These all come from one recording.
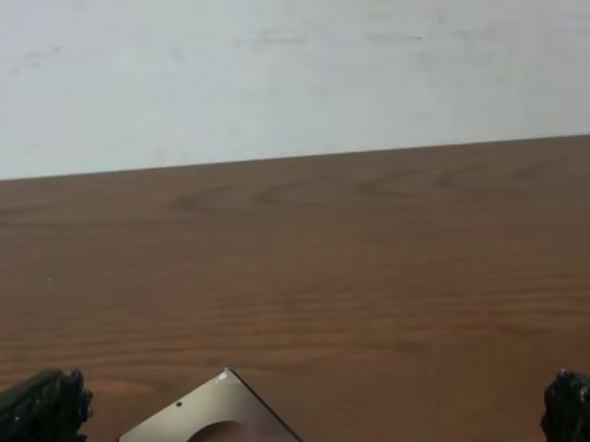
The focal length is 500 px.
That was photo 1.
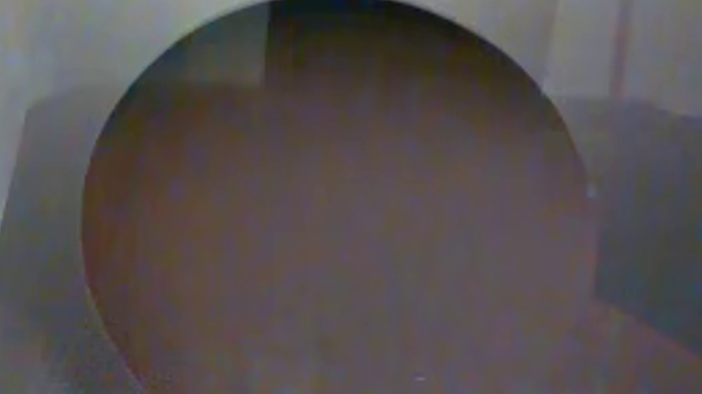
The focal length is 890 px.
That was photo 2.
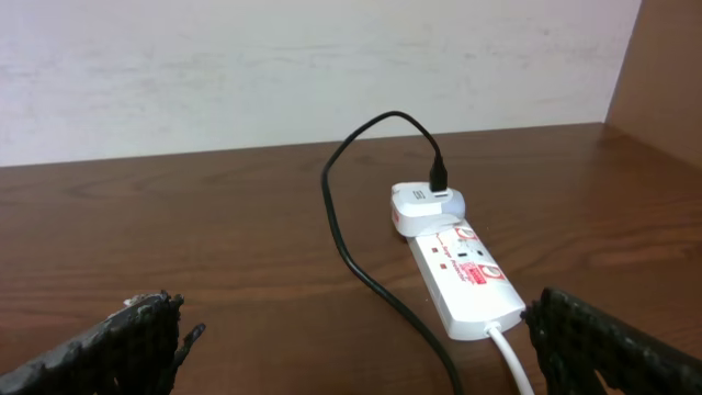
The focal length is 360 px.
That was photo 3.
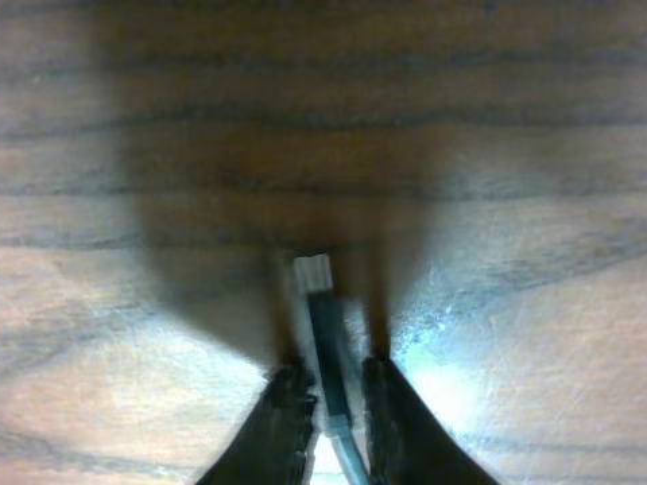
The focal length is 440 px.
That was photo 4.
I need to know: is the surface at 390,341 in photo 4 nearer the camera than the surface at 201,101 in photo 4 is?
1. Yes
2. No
2. No

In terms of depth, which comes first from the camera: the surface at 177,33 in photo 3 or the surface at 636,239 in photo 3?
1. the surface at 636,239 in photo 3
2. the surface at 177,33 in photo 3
1. the surface at 636,239 in photo 3

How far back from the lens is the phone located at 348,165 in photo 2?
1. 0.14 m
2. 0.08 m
2. 0.08 m

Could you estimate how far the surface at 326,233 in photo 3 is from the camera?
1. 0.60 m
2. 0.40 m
2. 0.40 m

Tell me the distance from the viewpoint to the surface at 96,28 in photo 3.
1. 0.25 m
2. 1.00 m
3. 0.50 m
3. 0.50 m

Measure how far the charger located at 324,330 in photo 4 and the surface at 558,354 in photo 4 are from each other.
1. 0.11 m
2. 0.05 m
2. 0.05 m

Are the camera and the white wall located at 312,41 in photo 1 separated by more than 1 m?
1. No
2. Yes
1. No

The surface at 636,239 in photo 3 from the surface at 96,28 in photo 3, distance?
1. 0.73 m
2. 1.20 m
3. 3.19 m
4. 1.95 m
1. 0.73 m

